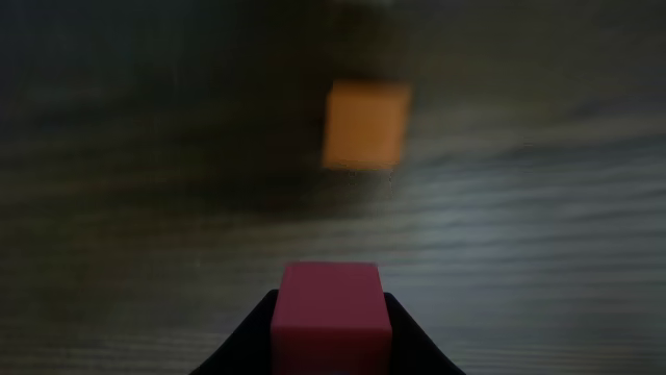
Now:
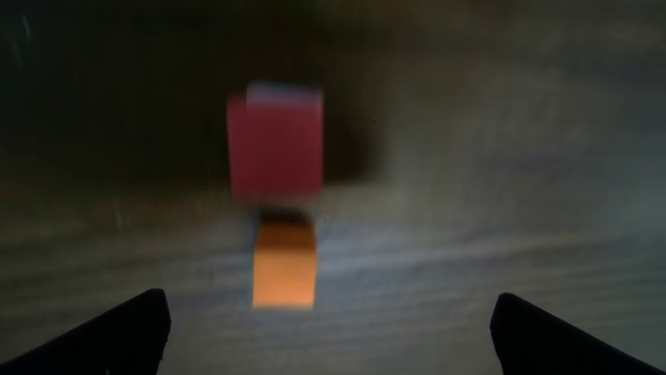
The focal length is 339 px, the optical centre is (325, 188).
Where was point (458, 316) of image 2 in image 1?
[537, 227]
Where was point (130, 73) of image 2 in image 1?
out of view
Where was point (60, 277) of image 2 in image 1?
[115, 161]
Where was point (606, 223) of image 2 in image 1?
out of view
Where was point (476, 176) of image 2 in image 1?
[563, 51]
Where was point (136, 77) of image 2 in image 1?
out of view
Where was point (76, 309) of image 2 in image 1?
[129, 199]
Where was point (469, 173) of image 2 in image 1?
[556, 47]
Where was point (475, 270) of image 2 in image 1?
[558, 169]
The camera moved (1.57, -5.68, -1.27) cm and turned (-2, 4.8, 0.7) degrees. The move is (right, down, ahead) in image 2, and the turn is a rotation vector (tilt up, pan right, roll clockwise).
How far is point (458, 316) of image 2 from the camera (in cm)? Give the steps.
Same point in image 1: (537, 227)
Lens distortion: small
Without the rotation = (537, 227) rotated by (2, -4.8, -0.7) degrees = (499, 211)
Disparity in y = 211 − 316 = -105 px
Pixels from centre = 211 − 188 = 23 px
Depth = (focal length × move down − pixels from centre × move ahead) / disparity = (339 × (-5.68) − 23 × (-1.27)) / (-105) = (-1925.52 − (-29.21)) / (-105) = -1896.31 / (-105) = 18.1 cm
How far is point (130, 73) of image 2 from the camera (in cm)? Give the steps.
Same point in image 1: out of view, so can't triangulate
Depth ≈ 13.0 cm
